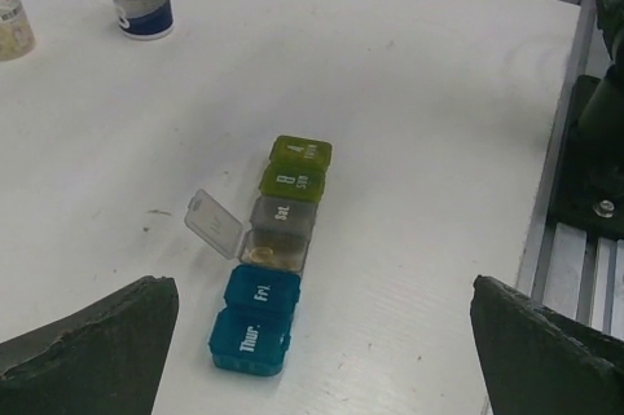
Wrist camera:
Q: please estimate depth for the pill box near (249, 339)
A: Approximately 0.261 meters
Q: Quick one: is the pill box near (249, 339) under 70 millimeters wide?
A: Yes
